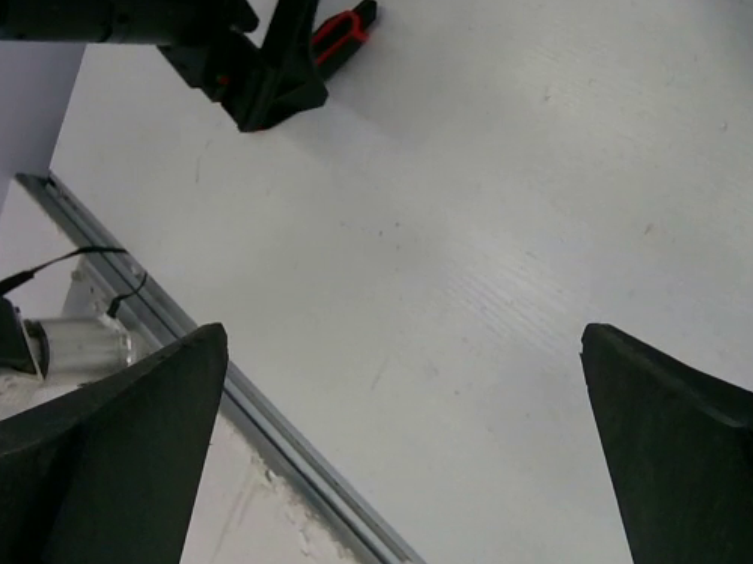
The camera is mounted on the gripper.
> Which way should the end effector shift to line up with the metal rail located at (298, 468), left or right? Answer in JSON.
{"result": "left"}
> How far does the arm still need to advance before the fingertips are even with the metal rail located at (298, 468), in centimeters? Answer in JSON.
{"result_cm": 9.7}
